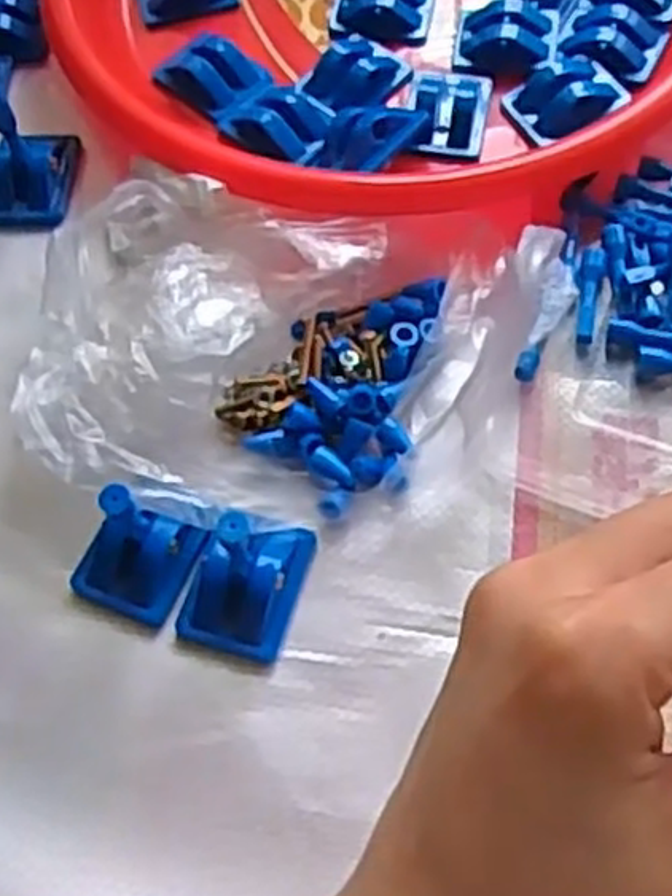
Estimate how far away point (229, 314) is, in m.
0.367
